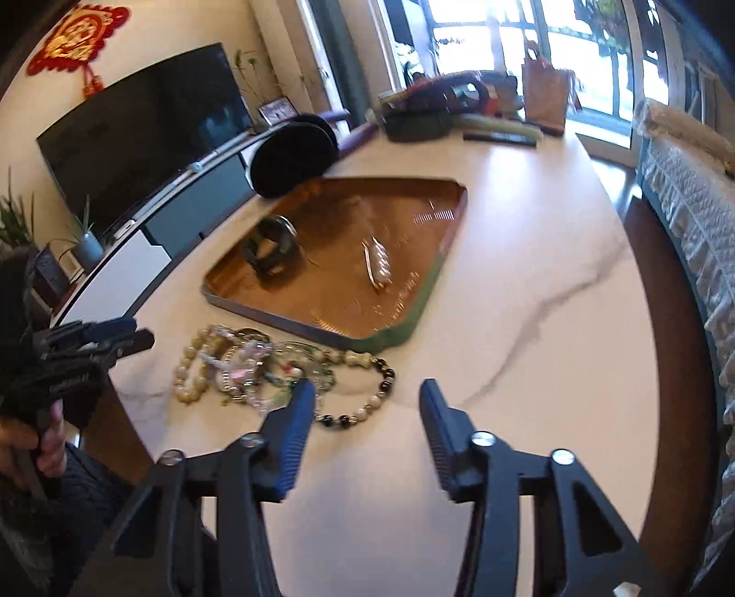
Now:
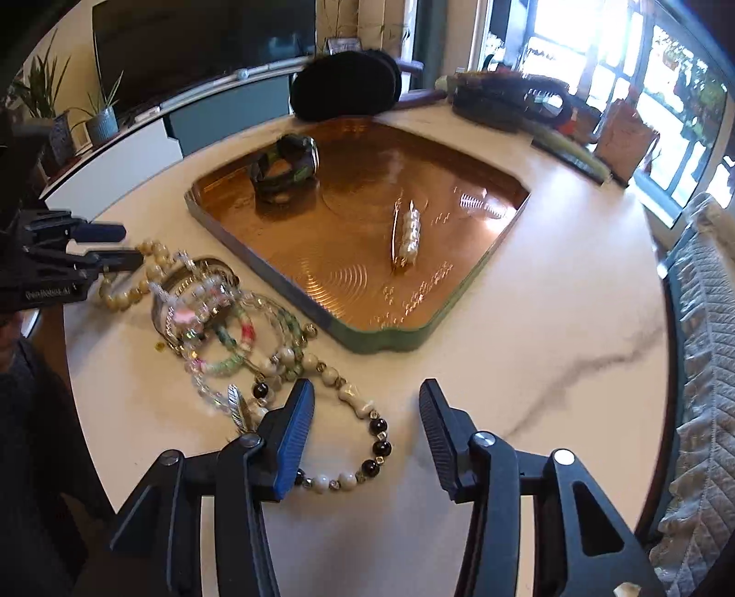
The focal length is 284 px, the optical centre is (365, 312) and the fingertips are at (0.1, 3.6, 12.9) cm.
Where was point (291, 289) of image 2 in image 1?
[308, 329]
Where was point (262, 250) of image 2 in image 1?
[277, 311]
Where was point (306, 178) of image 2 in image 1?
[290, 247]
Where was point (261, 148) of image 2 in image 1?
[245, 235]
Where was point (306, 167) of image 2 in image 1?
[287, 239]
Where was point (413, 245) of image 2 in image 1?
[385, 269]
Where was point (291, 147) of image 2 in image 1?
[270, 226]
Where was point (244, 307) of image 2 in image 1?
[279, 354]
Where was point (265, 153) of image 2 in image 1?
[251, 238]
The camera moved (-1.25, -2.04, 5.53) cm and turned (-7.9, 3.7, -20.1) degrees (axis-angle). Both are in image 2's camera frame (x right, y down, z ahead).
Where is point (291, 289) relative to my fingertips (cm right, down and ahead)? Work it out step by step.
In image 1: (308, 329)
Lens distortion: small
Without the rotation = (308, 329) rotated by (7.9, -3.7, 20.1) degrees = (293, 266)
Parallax in y = 266 − 289 = -23 px
Pixels from centre = 266 − 312 = -46 px
Depth = (focal length × move down − pixels from centre × move ahead) / parallax = (284 × (-2.04) − (-46) × 5.53) / (-23) = (-579.36 − (-254.38)) / (-23) = -324.98 / (-23) = 14.1 cm
Right of the camera = (x − centre x) × depth / focal length = (291 − 365) × 14.1 / 284 = -3.7 cm
Down from the camera = (y − centre y) × depth / focal length = (289 − 312) × 14.1 / 284 = -1.1 cm
From the fingertips = (right, down, depth) − fingertips = (-3.7, -1.1, 14.1) − (0.1, 3.6, 12.9) = (-3.8, -4.7, 1.2) cm
Would closing now pinch that exact spot? no
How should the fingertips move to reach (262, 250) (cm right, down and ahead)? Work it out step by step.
In image 1: (277, 311)
Lens distortion: too large to triangulate
Depth by eye ≈ 18.7 cm
Right of the camera ≈ -7.3 cm
Down from the camera ≈ -4.3 cm
From the fingertips = (right, down, depth) − fingertips = (-7.3, -4.3, 18.7) − (0.1, 3.6, 12.9) = (-7.4, -7.9, 5.8) cm
Would closing now pinch that exact spot? no
